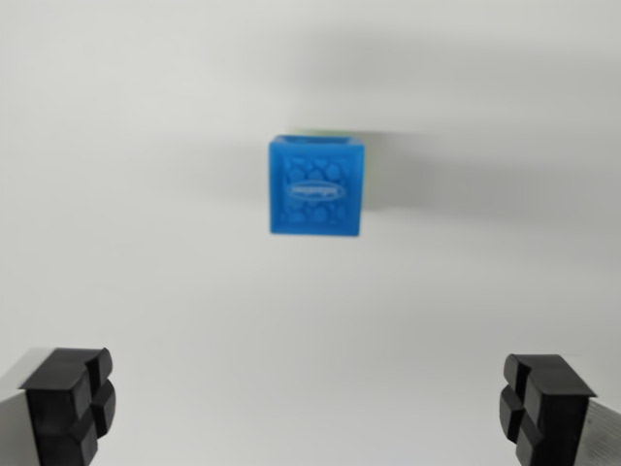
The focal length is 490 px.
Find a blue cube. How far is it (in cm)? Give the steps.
Pixel: (315, 170)
Endpoints: (270, 184), (362, 186)
Apparent size = sqrt((362 - 270)**2 + (186 - 184)**2) = 92 px
Actual size ~ 5.2 cm
Depth = focal length * actual size / apparent size = 490 * 5.2 / 92 = 27.7 cm
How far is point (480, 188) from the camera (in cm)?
38.4
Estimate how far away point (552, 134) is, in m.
0.37
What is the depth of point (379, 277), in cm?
40.6
